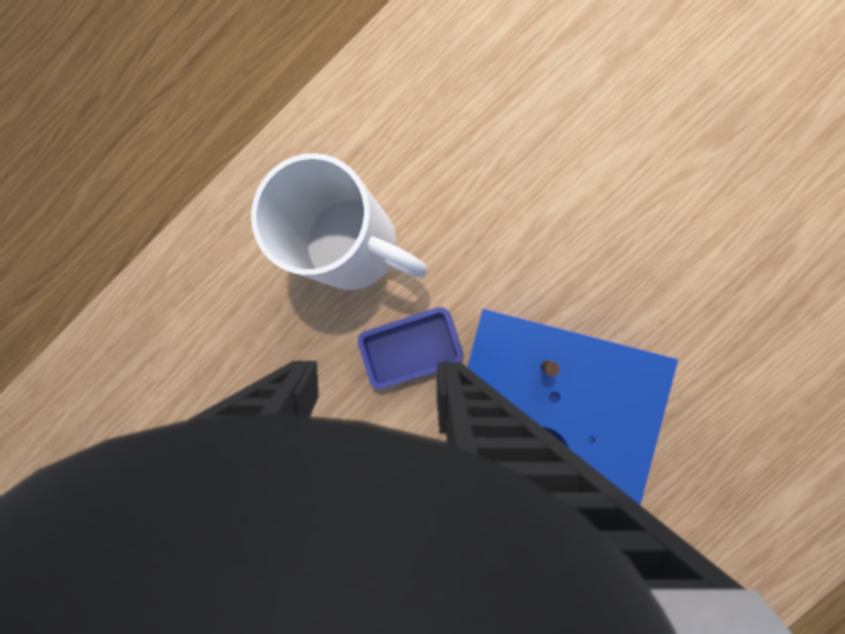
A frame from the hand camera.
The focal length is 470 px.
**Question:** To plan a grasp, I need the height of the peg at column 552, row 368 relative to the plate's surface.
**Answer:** Approx. 0.022 m.

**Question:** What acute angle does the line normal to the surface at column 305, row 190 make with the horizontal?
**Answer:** Approx. 0°.

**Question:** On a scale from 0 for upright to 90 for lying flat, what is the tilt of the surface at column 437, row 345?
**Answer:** Approx. 90°.

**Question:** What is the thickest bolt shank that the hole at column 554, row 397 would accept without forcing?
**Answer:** Approx. 0.007 m.

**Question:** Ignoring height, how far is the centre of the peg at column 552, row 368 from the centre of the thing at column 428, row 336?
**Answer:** Approx. 0.097 m.

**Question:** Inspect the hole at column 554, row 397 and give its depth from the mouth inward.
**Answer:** Approx. 0.006 m.

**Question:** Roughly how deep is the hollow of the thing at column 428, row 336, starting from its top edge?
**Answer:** Approx. 0.012 m.

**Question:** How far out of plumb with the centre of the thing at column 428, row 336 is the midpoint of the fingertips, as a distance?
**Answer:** Approx. 0.025 m.

